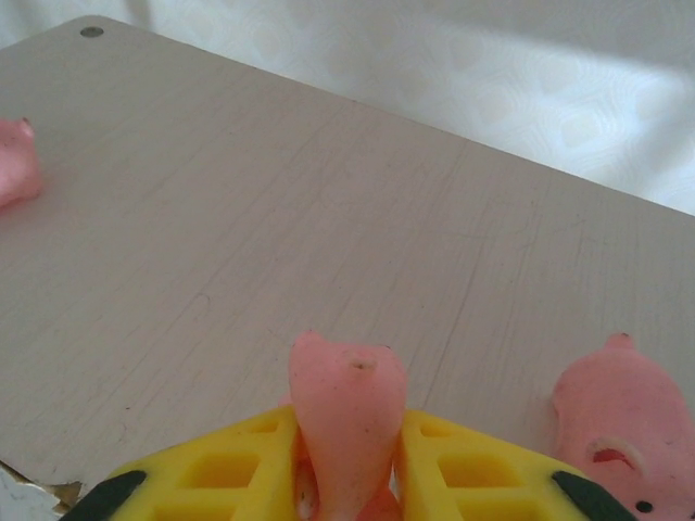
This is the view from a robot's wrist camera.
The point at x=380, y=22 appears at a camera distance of 12 inches.
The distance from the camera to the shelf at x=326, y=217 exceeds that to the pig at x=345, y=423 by 3 inches.
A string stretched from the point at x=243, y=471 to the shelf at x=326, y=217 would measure 4 inches.
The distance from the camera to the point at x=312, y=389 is 3 inches.
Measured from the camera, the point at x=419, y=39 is 12 inches away.
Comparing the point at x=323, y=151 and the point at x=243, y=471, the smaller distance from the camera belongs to the point at x=243, y=471.
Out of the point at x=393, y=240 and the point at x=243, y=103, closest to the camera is the point at x=393, y=240.
